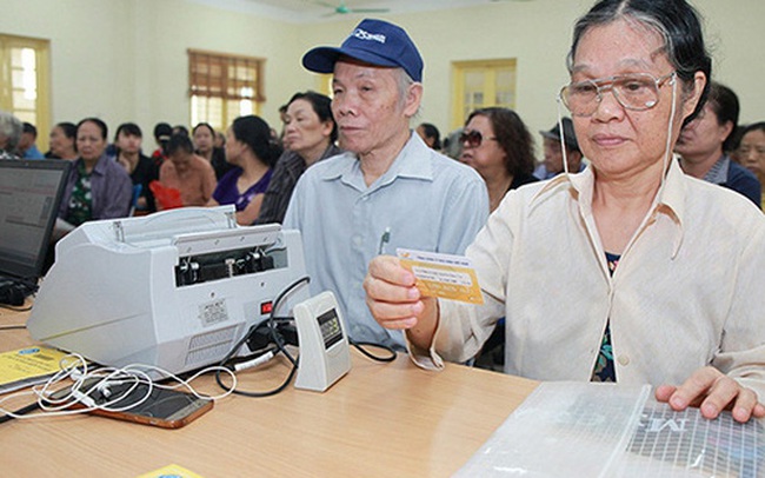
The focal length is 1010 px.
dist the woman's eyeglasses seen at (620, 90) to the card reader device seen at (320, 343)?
~0.52 meters

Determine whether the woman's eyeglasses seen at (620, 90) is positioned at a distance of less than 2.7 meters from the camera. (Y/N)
Y

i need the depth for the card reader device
~1.33 meters

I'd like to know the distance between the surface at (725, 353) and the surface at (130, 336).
~0.78 meters

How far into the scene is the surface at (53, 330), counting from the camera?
~1.41 meters

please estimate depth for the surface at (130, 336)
~1.31 meters

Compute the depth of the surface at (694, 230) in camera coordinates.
~1.36 meters

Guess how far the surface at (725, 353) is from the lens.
~1.33 meters

